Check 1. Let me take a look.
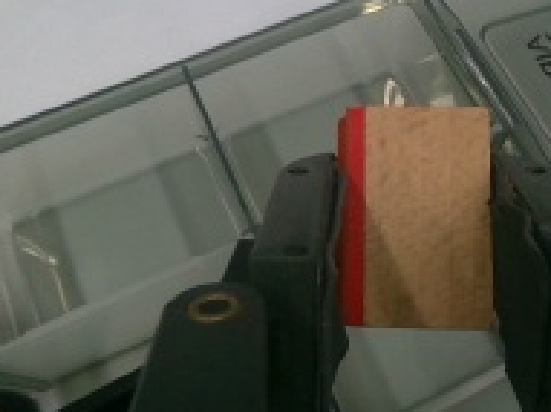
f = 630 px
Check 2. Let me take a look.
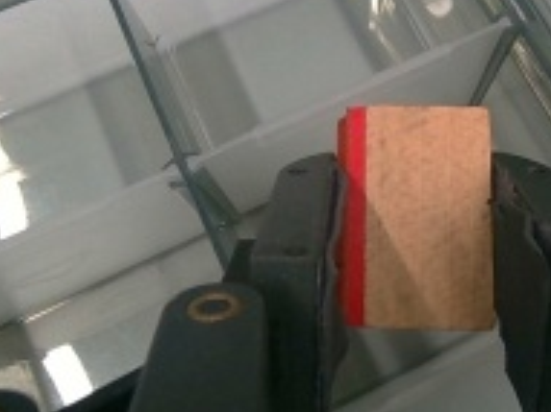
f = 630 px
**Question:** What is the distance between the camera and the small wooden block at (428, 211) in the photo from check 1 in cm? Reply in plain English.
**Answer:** Looking through the camera, the small wooden block at (428, 211) in the photo from check 1 is about 8.2 cm away.

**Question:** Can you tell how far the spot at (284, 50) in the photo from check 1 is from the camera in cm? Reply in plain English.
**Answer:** From where the picture was taken, the spot at (284, 50) in the photo from check 1 is about 16.2 cm away.

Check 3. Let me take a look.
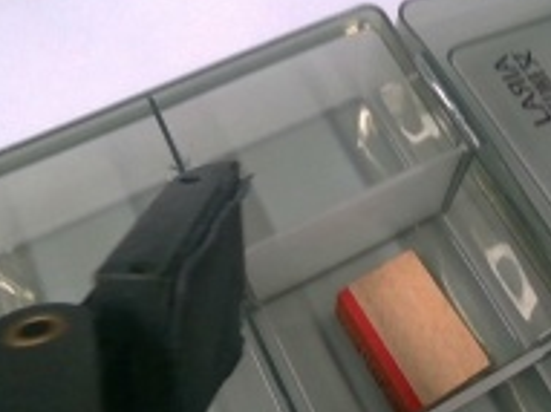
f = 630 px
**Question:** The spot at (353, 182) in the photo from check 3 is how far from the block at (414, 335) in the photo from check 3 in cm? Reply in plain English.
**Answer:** A straight line from the block at (414, 335) in the photo from check 3 to the spot at (353, 182) in the photo from check 3 would be 5.4 cm long.

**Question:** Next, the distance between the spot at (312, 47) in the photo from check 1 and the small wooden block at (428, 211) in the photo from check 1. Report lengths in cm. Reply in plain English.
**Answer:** In the real scene, the spot at (312, 47) in the photo from check 1 and the small wooden block at (428, 211) in the photo from check 1 are separated by 9.5 cm, point to point.

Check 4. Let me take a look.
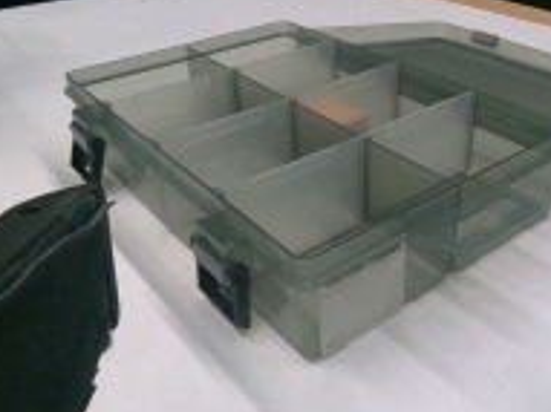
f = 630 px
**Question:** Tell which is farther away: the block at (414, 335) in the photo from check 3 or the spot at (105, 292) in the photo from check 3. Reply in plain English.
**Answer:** As for the block at (414, 335) in the photo from check 3 and the spot at (105, 292) in the photo from check 3, the farther away is the block at (414, 335) in the photo from check 3.

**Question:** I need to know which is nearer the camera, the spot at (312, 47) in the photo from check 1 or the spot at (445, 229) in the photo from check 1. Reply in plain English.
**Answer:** Comparing the spot at (312, 47) in the photo from check 1 with the spot at (445, 229) in the photo from check 1, the nearer to the camera is the spot at (445, 229) in the photo from check 1.

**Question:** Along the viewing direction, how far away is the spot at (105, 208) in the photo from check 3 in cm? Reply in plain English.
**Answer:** By my estimate, the spot at (105, 208) in the photo from check 3 is 19.2 cm from the camera.

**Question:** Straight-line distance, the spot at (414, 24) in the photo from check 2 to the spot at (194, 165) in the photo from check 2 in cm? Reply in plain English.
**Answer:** Straight-line distance, the spot at (414, 24) in the photo from check 2 to the spot at (194, 165) in the photo from check 2: 7.7 cm.

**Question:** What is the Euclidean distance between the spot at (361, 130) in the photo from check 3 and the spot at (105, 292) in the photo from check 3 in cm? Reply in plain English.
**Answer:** The distance from the spot at (361, 130) in the photo from check 3 to the spot at (105, 292) in the photo from check 3 is 13.6 cm.

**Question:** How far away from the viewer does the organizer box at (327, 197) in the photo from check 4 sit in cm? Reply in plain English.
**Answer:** The organizer box at (327, 197) in the photo from check 4 appears at a camera distance of 23.4 cm.

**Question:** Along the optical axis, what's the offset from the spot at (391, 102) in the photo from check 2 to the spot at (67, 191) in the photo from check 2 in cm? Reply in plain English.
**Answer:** Relative to the spot at (391, 102) in the photo from check 2, the spot at (67, 191) in the photo from check 2 is further back by 3.5 cm.

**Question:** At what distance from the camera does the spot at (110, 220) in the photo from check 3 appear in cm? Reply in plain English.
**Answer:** Seen from the camera, the spot at (110, 220) in the photo from check 3 lies at a depth of 19.1 cm.

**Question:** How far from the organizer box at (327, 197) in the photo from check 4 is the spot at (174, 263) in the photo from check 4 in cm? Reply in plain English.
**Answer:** The spot at (174, 263) in the photo from check 4 and the organizer box at (327, 197) in the photo from check 4 are 6.4 cm apart.

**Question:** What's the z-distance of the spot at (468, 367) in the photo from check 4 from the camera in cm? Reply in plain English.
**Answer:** The estimated depth of the spot at (468, 367) in the photo from check 4 from the camera is 19.3 cm.

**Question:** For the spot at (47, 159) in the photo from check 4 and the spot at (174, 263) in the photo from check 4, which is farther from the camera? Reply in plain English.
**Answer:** Of the spot at (47, 159) in the photo from check 4 and the spot at (174, 263) in the photo from check 4, the one farther from the camera is the spot at (47, 159) in the photo from check 4.

